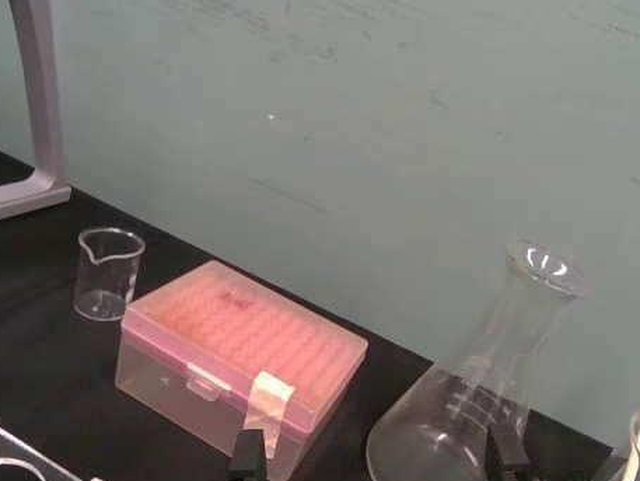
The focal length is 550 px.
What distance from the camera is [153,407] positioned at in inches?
11.85

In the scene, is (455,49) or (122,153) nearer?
(455,49)

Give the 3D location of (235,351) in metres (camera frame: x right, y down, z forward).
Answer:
(-0.043, 0.058, 0.288)

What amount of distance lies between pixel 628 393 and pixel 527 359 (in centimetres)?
48.0

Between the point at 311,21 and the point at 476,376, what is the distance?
0.51m

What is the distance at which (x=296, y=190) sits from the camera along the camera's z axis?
0.72m

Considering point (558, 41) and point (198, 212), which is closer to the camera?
point (558, 41)

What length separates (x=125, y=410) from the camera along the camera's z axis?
0.977ft

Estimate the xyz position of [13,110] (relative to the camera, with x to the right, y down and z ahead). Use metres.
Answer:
(-0.462, -0.196, 0.851)

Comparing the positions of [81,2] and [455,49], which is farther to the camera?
[81,2]

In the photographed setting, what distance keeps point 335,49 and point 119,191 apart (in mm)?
391

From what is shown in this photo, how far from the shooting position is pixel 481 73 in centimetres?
59.6

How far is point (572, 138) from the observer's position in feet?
1.91

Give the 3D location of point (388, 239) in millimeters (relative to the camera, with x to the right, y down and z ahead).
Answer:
(87, -2, 693)

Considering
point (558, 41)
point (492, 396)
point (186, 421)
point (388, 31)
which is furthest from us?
point (388, 31)

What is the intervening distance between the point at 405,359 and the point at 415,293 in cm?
29.1

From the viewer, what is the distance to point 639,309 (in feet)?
1.99

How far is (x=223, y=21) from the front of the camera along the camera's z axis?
68.6 cm

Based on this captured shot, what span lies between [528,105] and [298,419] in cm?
46.3

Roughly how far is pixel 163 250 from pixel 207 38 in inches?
14.13

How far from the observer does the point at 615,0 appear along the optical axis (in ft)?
1.74

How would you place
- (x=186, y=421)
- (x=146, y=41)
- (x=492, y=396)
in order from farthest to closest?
(x=146, y=41) → (x=186, y=421) → (x=492, y=396)

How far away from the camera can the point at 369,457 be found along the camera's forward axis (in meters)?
0.31
